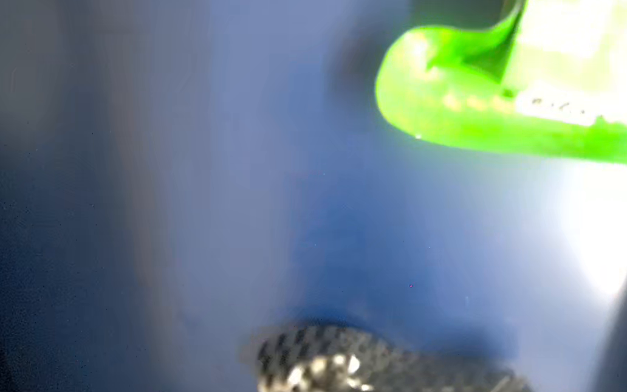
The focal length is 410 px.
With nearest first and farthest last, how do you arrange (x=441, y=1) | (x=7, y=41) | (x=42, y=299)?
(x=441, y=1) < (x=7, y=41) < (x=42, y=299)

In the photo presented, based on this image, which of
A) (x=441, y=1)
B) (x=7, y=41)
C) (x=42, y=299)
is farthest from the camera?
(x=42, y=299)

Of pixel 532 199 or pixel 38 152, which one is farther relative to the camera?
pixel 38 152

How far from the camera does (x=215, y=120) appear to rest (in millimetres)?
91

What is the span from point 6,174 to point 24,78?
22mm

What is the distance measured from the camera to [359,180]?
0.088 meters

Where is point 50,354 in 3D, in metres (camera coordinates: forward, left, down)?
(0.124, 0.068, 0.041)

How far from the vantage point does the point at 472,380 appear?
0.084 m

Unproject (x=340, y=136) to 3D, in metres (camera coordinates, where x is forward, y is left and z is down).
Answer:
(0.086, -0.006, -0.011)

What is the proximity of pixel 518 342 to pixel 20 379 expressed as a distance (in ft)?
0.446

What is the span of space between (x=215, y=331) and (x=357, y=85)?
0.225 ft

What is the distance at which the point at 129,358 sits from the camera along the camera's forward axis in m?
0.119

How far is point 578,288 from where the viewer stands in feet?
0.275

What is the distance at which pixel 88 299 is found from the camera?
0.115 meters

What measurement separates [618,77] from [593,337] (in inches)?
2.47

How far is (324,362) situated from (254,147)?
0.046 m

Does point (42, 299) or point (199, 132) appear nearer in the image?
point (199, 132)

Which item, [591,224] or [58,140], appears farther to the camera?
[58,140]

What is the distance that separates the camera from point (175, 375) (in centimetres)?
11.7

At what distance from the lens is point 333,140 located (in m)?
0.087

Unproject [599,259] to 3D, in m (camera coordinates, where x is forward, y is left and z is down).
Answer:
(0.080, -0.064, 0.013)

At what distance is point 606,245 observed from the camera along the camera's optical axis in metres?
0.079
